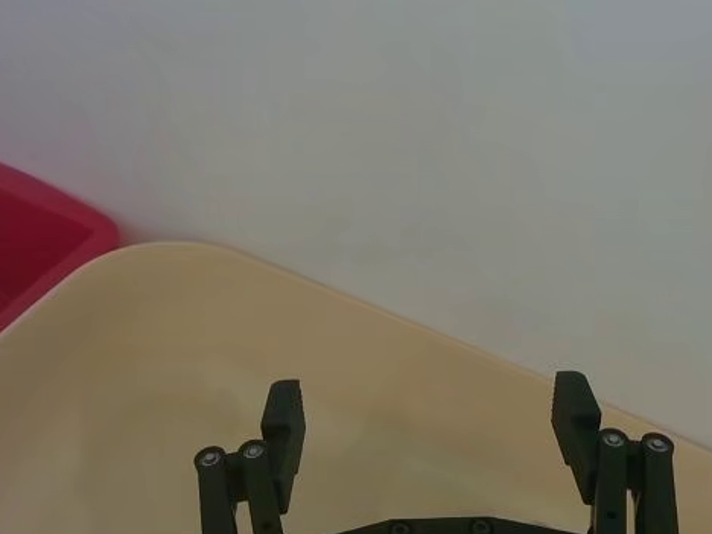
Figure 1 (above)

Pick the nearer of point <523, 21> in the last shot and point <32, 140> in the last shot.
Closer: point <523, 21> in the last shot

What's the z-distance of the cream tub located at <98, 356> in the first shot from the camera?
25.3 cm from the camera.

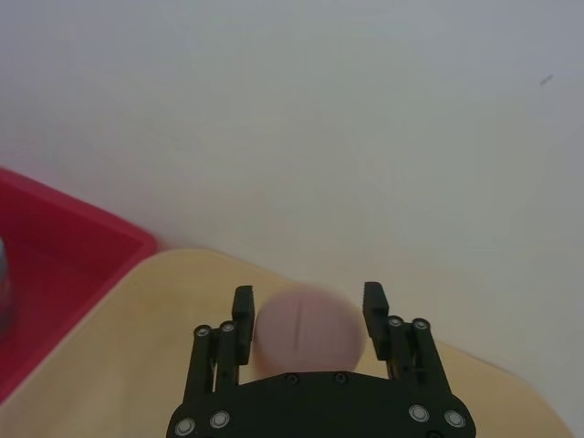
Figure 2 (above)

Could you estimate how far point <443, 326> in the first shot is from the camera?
26.5 cm, roughly.

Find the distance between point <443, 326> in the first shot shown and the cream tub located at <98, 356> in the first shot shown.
Best guess: 14.5 cm.

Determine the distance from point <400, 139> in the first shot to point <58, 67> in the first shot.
It comes to 14.6 cm.

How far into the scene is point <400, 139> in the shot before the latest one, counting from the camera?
Around 22.5 cm.

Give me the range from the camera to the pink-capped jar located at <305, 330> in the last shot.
15.2 cm or so.

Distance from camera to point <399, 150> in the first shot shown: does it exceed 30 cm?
No.

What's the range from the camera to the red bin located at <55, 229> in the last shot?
The depth is 29.0 cm.

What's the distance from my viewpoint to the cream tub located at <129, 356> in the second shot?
I'd say 26.0 cm.

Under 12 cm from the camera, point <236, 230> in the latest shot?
No.

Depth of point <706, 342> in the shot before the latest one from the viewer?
That's 23.4 cm.

